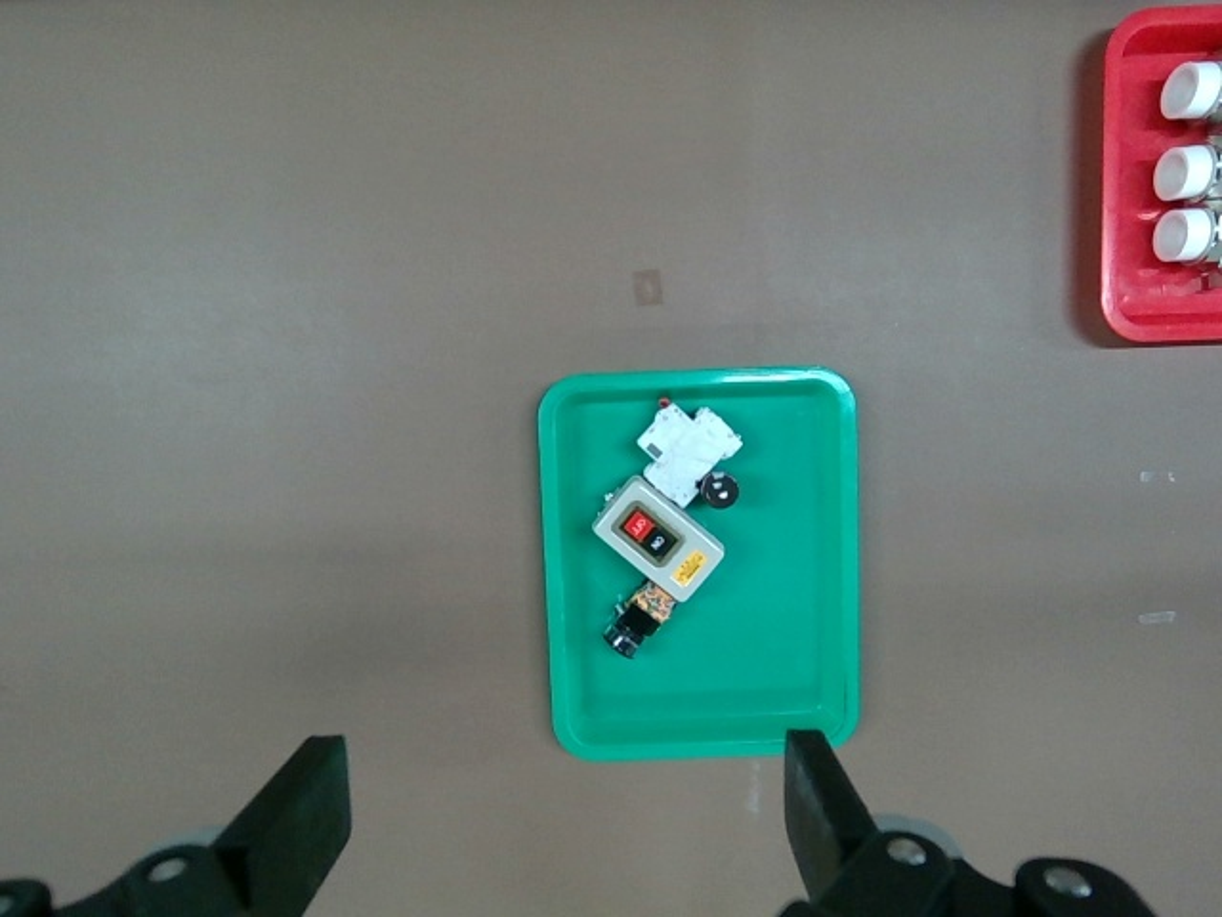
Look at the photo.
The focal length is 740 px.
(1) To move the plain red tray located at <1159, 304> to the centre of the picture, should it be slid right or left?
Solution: left
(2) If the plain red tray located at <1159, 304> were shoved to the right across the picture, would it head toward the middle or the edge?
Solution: the edge
